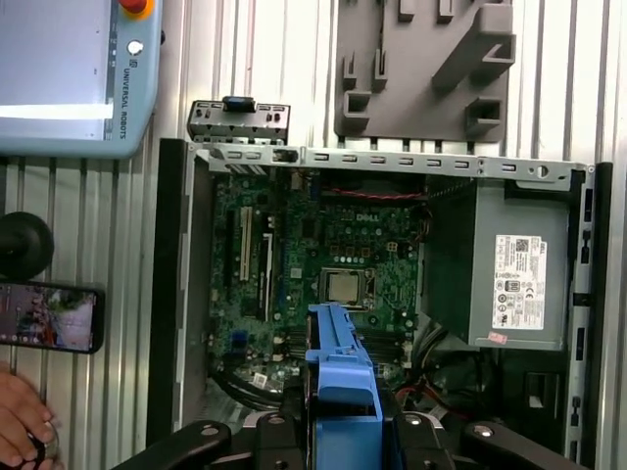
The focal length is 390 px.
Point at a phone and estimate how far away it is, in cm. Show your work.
Location: (44, 315)
Endpoints: (47, 347), (54, 284)
Apparent size = sqrt((54 - 47)**2 + (347 - 284)**2) = 63 px
Physical size ~ 7.7 cm
Distance from the camera = focal length * physical size / apparent size = 390 * 7.7 / 63 = 47.7 cm
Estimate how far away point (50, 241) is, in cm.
47.3
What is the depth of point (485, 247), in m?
0.317
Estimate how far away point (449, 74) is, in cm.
43.2
